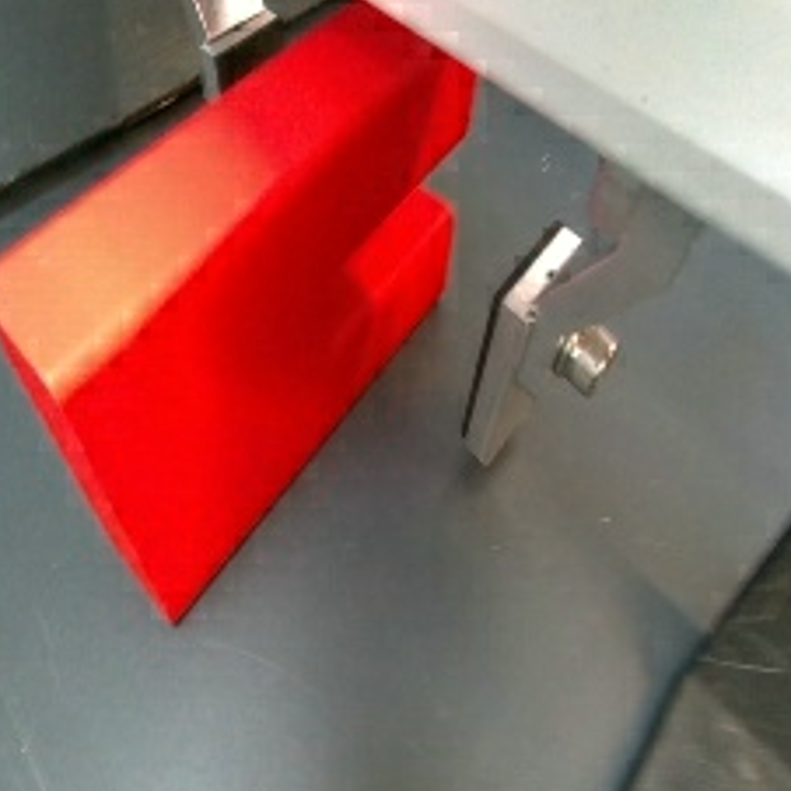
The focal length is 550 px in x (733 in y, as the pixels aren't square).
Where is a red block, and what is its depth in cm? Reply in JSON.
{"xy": [194, 327], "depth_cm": 8.3}
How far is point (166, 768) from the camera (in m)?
0.10
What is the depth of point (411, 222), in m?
0.14
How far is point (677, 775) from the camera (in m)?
0.10
